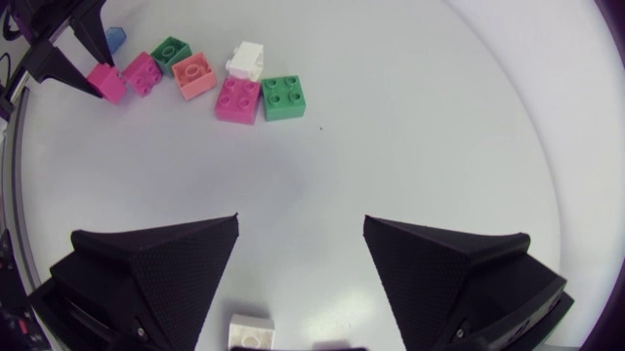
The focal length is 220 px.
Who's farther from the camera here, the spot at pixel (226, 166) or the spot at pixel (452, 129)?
the spot at pixel (452, 129)
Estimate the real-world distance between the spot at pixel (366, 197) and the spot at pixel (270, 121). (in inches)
4.0 inches
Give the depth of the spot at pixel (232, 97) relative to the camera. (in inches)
6.4 inches
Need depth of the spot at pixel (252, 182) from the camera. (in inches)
6.5 inches
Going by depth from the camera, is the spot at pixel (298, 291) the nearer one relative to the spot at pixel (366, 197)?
yes
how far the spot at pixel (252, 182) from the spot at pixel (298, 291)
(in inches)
3.6 inches
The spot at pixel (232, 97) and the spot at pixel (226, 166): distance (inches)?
2.1 inches
